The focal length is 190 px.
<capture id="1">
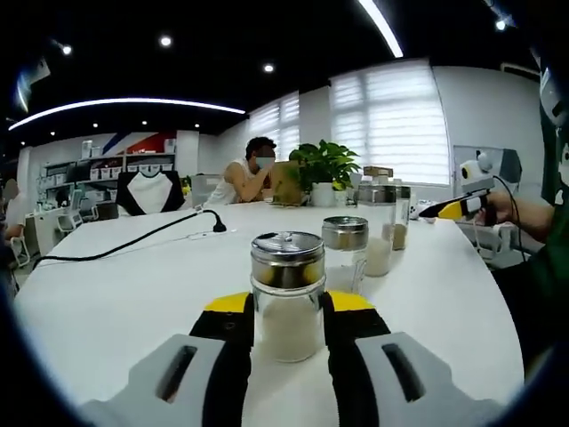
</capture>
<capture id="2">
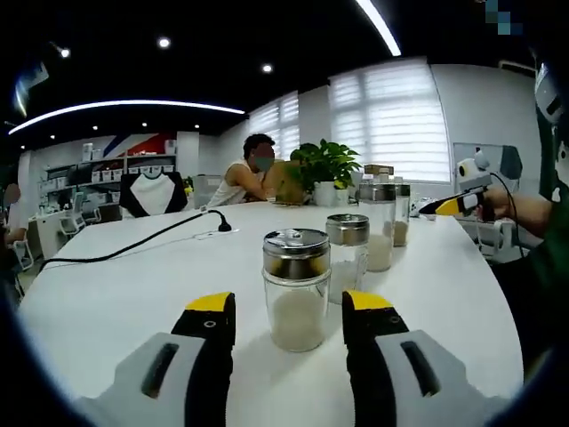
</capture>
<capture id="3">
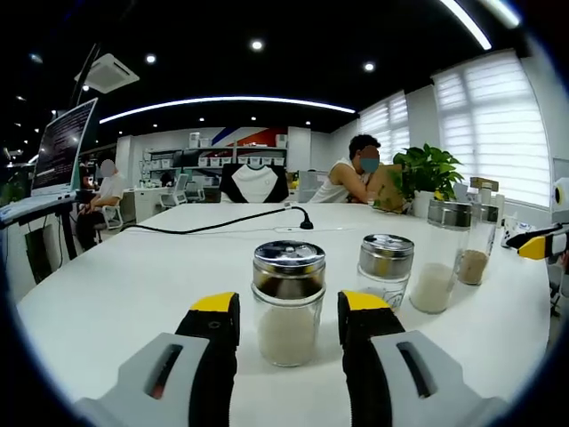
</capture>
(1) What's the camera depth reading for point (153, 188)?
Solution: About 2.835 m.
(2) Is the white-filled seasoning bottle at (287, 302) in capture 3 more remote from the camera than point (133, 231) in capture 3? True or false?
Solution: false
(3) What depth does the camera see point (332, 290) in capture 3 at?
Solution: It's about 0.215 m away.
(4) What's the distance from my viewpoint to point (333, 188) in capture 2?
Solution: Its depth is about 0.936 m.
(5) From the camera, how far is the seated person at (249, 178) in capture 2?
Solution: 1.272 m or so.
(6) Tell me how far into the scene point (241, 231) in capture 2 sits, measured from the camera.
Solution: Close to 0.486 m.
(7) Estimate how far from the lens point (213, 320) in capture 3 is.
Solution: 0.071 m or so.
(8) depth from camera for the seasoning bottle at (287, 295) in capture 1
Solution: About 0.090 m from the camera.
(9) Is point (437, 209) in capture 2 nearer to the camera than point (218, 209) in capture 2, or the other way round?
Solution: That would be point (437, 209) in capture 2.
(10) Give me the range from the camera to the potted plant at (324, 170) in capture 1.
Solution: About 0.904 m from the camera.
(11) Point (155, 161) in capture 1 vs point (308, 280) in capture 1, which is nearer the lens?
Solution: Point (308, 280) in capture 1 is closest.
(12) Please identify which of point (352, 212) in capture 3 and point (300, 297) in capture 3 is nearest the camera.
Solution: Closer: point (300, 297) in capture 3
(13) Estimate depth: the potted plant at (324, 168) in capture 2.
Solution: It's about 0.912 m away.
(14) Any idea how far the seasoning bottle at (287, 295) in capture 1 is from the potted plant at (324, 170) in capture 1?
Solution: They're about 0.868 m apart.
